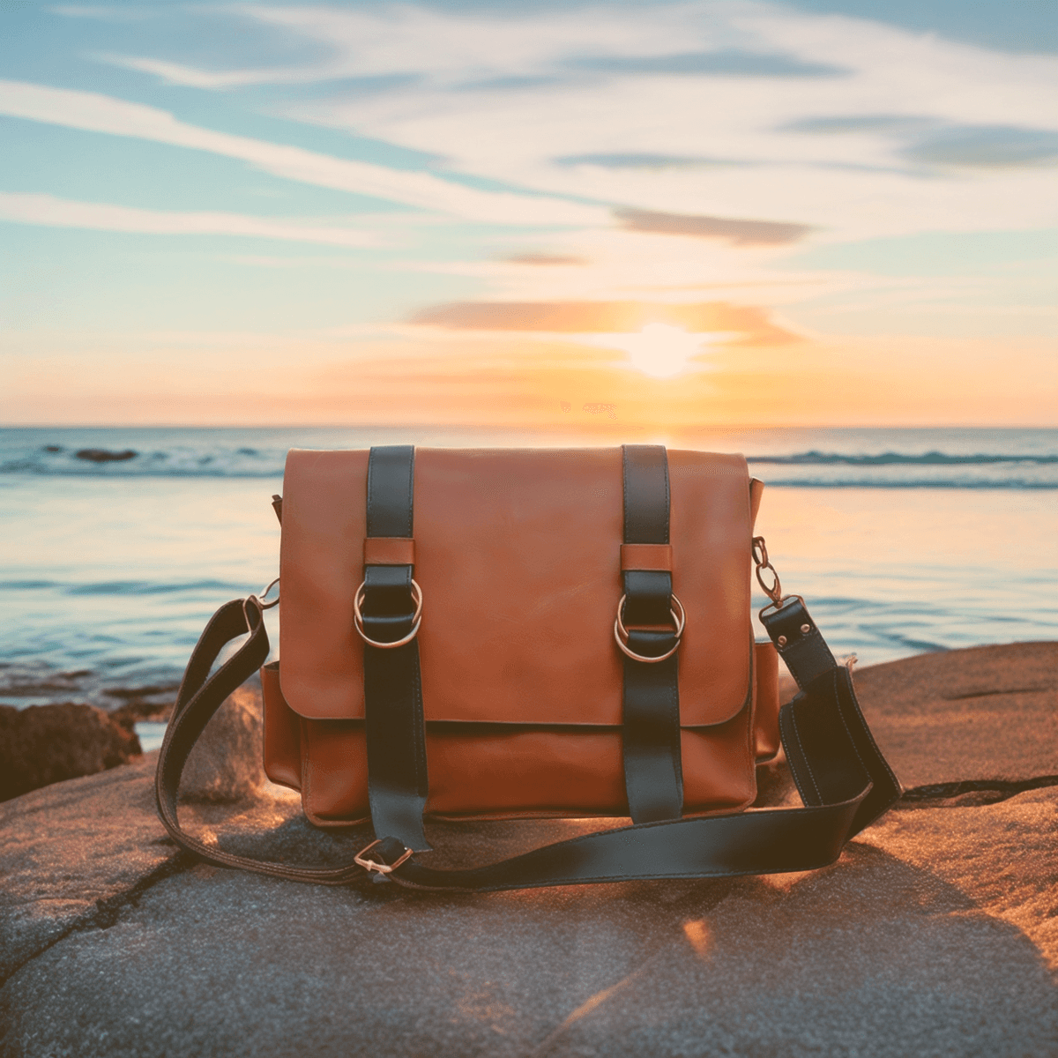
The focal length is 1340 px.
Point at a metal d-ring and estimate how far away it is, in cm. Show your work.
Pixel: (361, 618)
Edges: (353, 617), (421, 618)
Size in the image = √((421 − 353)² + (618 − 617)²) = 68 px
Actual size ≈ 5.3 cm
Depth = focal length × actual size ÷ size in the image = 1340 × 5.3 ÷ 68 = 104.4 cm
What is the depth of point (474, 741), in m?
1.04
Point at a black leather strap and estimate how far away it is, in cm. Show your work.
Pixel: (589, 857)
Edges: (160, 762), (885, 809)
Size in the image = √((885 − 160)² + (809 − 762)²) = 727 px
Actual size ≈ 52.4 cm
Depth = focal length × actual size ÷ size in the image = 1340 × 52.4 ÷ 727 = 96.6 cm
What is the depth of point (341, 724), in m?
1.05
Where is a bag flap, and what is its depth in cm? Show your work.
Pixel: (514, 584)
Edges: (282, 581), (746, 584)
Size in the image = √((746 − 282)² + (584 − 581)²) = 464 px
Actual size ≈ 36.1 cm
Depth = focal length × actual size ÷ size in the image = 1340 × 36.1 ÷ 464 = 104.3 cm
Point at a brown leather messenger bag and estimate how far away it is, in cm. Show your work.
Pixel: (538, 666)
Edges: (210, 624), (860, 714)
Size in the image = √((860 − 210)² + (714 − 624)²) = 656 px
Actual size ≈ 51.0 cm
Depth = focal length × actual size ÷ size in the image = 1340 × 51.0 ÷ 656 = 104.2 cm
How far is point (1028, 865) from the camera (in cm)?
96.8
